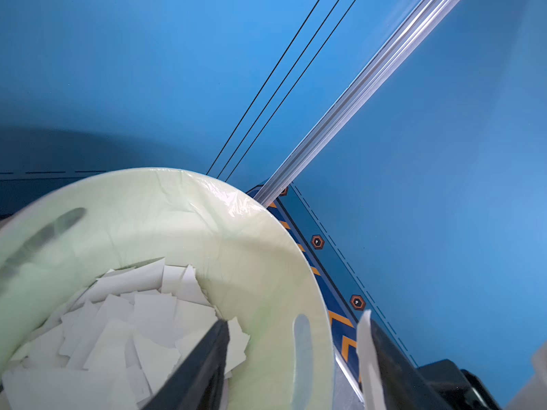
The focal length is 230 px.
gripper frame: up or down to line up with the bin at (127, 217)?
Down.
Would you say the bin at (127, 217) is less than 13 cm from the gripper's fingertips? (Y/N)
N.
